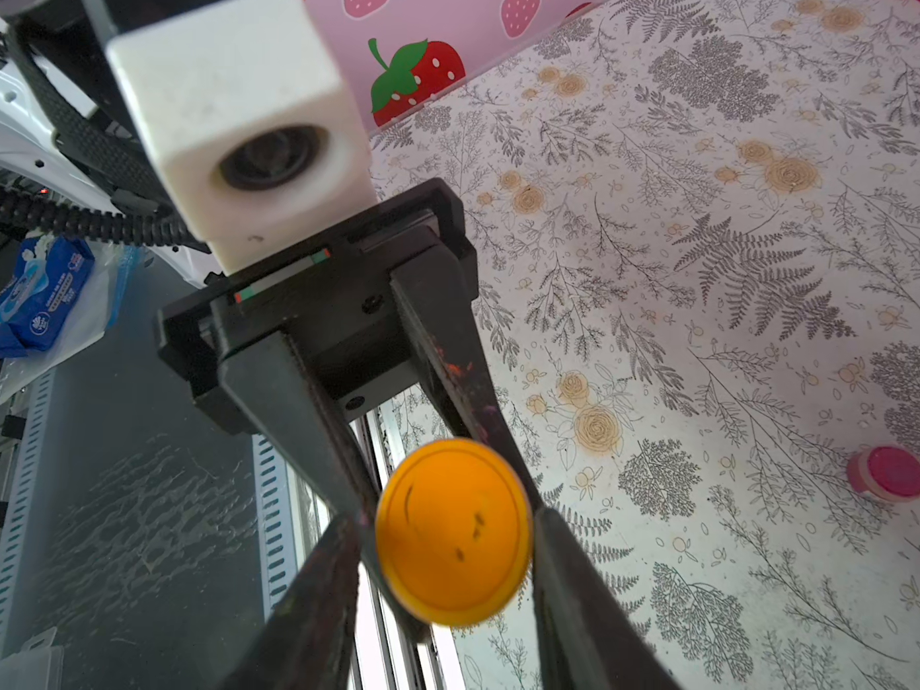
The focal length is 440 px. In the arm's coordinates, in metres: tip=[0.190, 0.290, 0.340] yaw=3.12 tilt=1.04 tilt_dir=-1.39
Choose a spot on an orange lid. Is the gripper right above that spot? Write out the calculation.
Orange lid: at (453, 542)
Where the gripper would land: (444, 539)
Error right in the image ~ 0.005 m
Error up in the image ~ -0.001 m
Image right, in the arm's axes = (cos(yaw), sin(yaw)) = (cos(3.12), sin(3.12)) = (-1.000, 0.022)
Image up, in the arm's axes = (-sin(yaw), cos(yaw)) = (-0.022, -1.000)
Move = error right * image right + error up * image up = 0.005 * (-1.000, 0.022) + (-0.001) * (-0.022, -1.000) = (-0.005, 0.001) m
Goal = tip + move = (0.190, 0.290) + (-0.005, 0.001) = (0.185, 0.291) m
Length of the move = sqrt((-0.005)**2 + 0.001**2) = 0.005 m
Lined up (within 0.02 m)? 0.005 < 0.02, so yes
